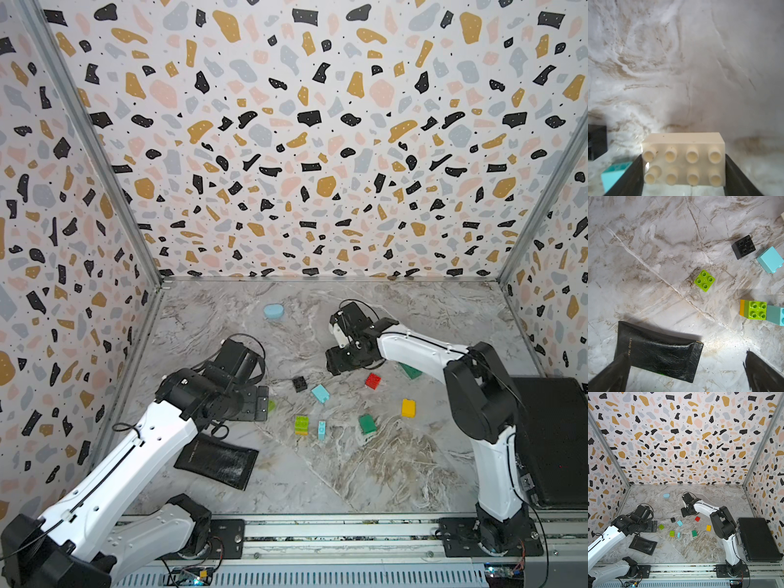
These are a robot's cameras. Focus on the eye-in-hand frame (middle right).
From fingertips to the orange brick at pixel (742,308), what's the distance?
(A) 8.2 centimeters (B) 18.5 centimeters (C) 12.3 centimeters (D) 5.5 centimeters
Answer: B
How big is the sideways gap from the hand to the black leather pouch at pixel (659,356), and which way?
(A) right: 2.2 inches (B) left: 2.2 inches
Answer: B
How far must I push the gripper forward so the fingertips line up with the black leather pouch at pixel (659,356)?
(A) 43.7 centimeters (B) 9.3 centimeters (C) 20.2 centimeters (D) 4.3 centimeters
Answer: B
